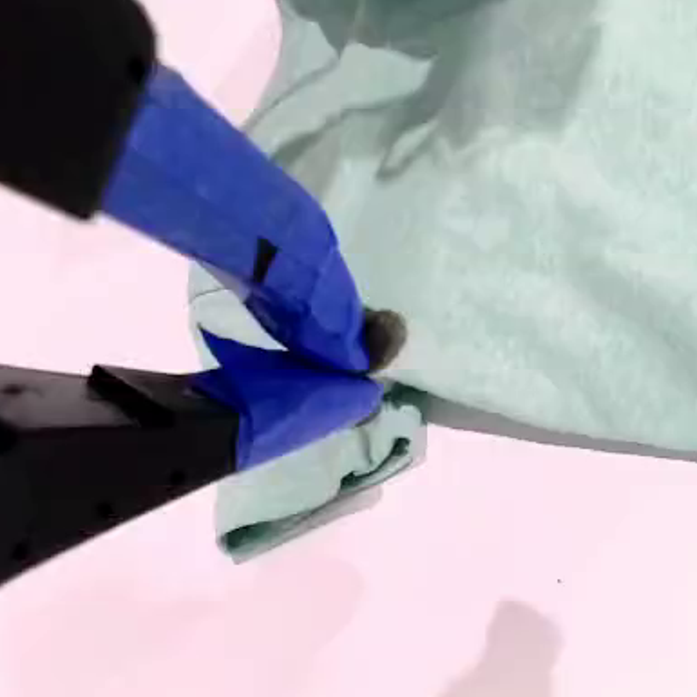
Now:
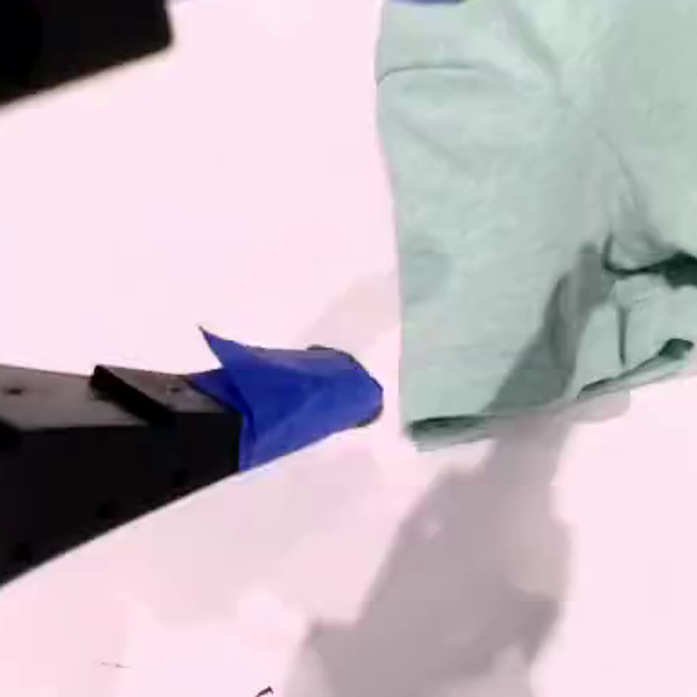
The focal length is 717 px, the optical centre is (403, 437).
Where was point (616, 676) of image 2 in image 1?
[381, 686]
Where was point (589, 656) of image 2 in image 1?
[364, 678]
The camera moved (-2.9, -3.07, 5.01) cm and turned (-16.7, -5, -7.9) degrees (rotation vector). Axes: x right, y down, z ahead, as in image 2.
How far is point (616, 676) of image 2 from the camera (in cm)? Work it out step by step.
Match in image 1: (381, 686)
Lens distortion: small
Without the rotation = (381, 686) rotated by (16.7, 5, 7.9) degrees = (425, 467)
Shift in y = 467 - 676 = -209 px
Pixels from centre = 467 - 437 = 30 px
Depth = (focal length × move down - pixels from centre × move ahead) / shift = (717 × (-3.07) - 30 × 5.01) / (-209) = (-2201.19 - 150.3) / (-209) = -2351.49 / (-209) = 11.3 cm
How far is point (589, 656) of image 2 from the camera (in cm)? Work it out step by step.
Match in image 1: (364, 678)
Lens distortion: small
Without the rotation = (364, 678) rotated by (16.7, 5, 7.9) degrees = (410, 458)
Shift in y = 458 - 656 = -198 px
Pixels from centre = 458 - 437 = 21 px
Depth = (focal length × move down - pixels from centre × move ahead) / shift = (717 × (-3.07) - 21 × 5.01) / (-198) = (-2201.19 - 105.21) / (-198) = -2306.4 / (-198) = 11.6 cm
